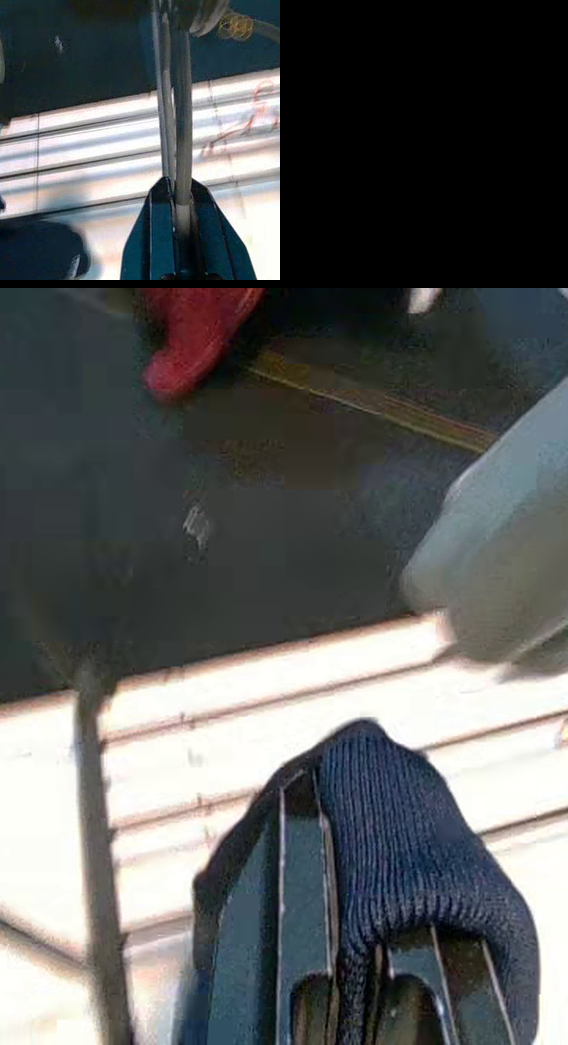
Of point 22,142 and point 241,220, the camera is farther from point 22,142.
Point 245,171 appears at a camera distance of seven hundred seventy-four millimetres.
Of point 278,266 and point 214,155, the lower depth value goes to point 278,266.
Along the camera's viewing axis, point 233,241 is seventy-five millimetres out.
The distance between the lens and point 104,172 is eight hundred seventeen millimetres.
